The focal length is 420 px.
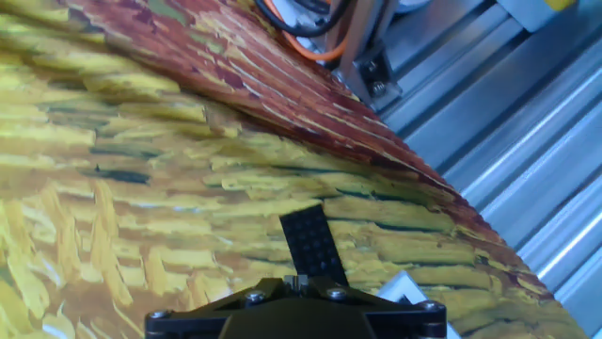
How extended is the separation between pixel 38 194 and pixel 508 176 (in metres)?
0.33

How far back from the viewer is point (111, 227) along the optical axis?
287 millimetres

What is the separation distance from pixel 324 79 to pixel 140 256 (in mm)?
178

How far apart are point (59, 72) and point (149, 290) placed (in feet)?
0.53

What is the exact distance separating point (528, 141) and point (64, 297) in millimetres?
340

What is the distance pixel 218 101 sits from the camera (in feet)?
1.00

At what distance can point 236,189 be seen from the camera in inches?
11.58

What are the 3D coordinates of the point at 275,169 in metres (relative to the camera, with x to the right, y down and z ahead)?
(-0.019, 0.002, 0.290)

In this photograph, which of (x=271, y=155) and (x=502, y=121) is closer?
(x=271, y=155)

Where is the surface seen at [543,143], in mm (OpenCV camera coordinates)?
(178, -16, 317)

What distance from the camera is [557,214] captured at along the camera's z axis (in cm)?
30.6

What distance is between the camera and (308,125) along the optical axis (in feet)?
1.00

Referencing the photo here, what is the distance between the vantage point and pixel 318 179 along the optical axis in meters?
0.29

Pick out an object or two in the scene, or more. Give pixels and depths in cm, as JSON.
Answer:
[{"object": "painted cloth", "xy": [141, 188], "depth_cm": 29.2}]

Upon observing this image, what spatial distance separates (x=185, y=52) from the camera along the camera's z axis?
31.3 cm

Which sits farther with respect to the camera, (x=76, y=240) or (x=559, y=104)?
(x=559, y=104)

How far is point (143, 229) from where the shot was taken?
0.29m
